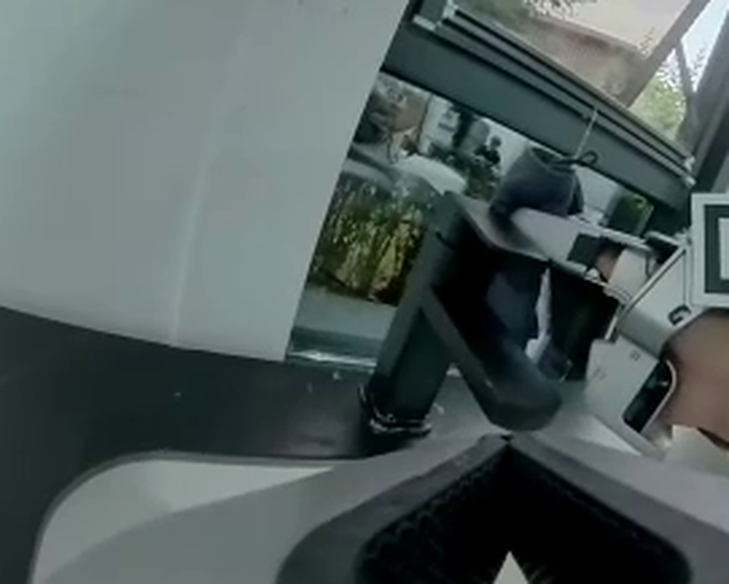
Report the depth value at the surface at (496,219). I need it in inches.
Roughly 9.9 in.
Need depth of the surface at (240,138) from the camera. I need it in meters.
Somewhere near 0.289 m.
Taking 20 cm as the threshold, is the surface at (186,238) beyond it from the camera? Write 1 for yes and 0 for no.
1
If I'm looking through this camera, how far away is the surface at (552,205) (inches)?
9.7 in.
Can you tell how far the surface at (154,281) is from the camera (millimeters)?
About 329 mm.
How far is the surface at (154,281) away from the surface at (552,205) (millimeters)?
About 306 mm apart.
